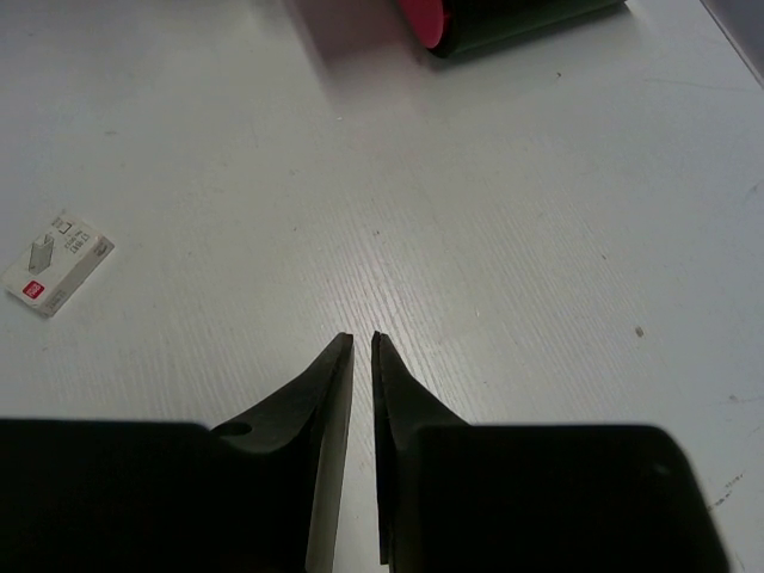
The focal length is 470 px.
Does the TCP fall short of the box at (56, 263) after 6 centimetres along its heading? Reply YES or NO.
YES
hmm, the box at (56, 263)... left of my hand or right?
Left
